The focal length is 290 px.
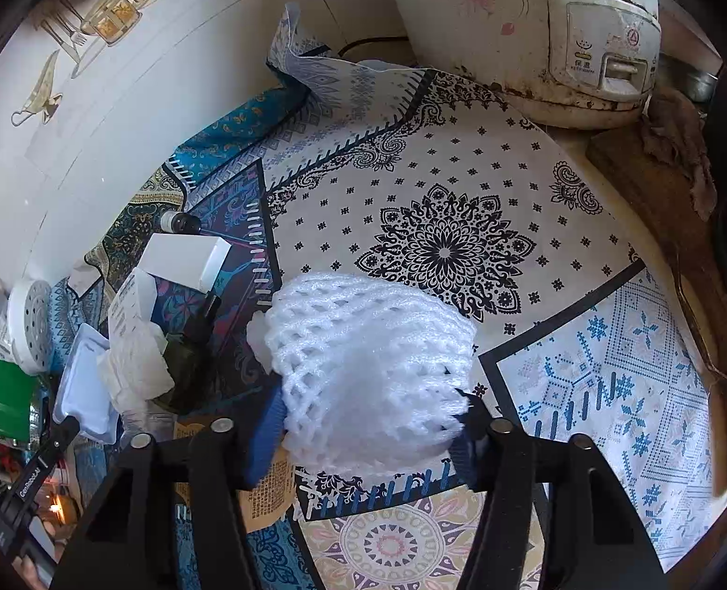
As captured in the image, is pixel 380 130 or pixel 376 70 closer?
pixel 376 70

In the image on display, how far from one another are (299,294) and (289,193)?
0.151m

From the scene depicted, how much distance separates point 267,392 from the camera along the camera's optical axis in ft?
0.307

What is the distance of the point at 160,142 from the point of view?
0.266 metres

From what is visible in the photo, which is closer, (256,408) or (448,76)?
(256,408)

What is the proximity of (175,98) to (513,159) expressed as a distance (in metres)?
0.360

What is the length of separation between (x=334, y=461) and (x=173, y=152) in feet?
1.289

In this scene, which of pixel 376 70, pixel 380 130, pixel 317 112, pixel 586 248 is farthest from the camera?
pixel 317 112

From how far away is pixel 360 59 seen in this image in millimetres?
256

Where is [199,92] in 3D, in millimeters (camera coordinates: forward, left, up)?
(237, 191, 239)

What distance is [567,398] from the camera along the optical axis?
0.112 m

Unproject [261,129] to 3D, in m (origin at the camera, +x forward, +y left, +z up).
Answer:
(0.282, 0.117, 0.192)

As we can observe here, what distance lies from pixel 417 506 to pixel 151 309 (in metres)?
0.261

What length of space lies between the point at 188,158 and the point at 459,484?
16.72 inches

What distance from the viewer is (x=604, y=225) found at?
0.133 m

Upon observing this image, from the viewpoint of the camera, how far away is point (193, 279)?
0.215 m

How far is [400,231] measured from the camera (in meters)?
0.181

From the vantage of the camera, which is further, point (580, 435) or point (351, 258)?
point (351, 258)

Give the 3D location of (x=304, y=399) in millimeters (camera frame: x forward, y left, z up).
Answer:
(96, 21, -37)

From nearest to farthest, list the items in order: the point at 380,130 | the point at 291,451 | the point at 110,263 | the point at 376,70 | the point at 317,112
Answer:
the point at 291,451, the point at 376,70, the point at 380,130, the point at 317,112, the point at 110,263

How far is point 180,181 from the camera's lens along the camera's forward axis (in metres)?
0.312

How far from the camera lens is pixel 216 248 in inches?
8.71

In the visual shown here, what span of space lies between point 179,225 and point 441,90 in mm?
276
